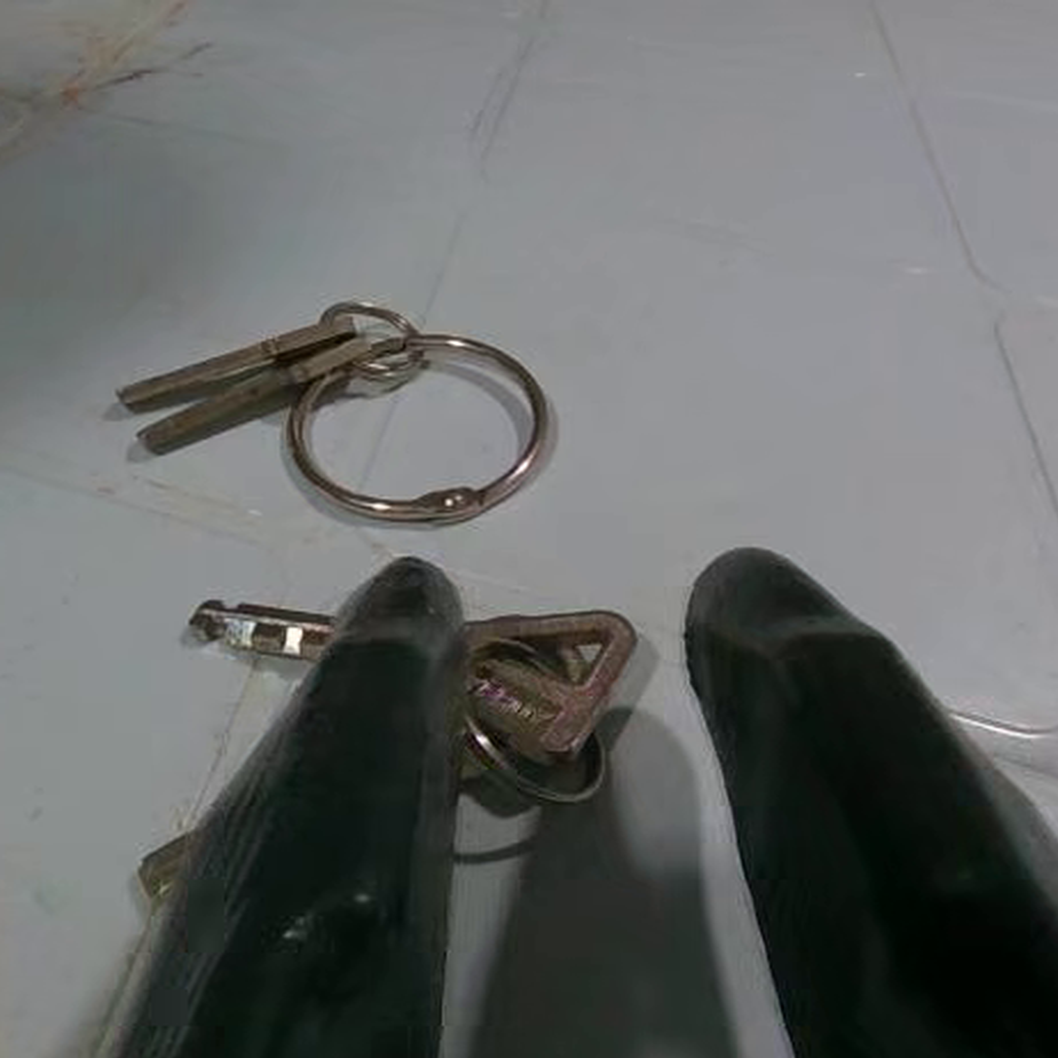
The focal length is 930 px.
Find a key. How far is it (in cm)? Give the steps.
Location: (200, 379)
Edges: (125, 404), (353, 328)
Size in the image = √((353 − 125)² + (404 − 328)²) = 240 px
Physical size ≈ 4.0 cm
Distance = focal length × physical size ÷ size in the image = 930 × 4.0 ÷ 240 = 15.5 cm
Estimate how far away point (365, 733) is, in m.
0.070
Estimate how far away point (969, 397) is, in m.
0.170
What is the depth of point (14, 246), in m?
0.186
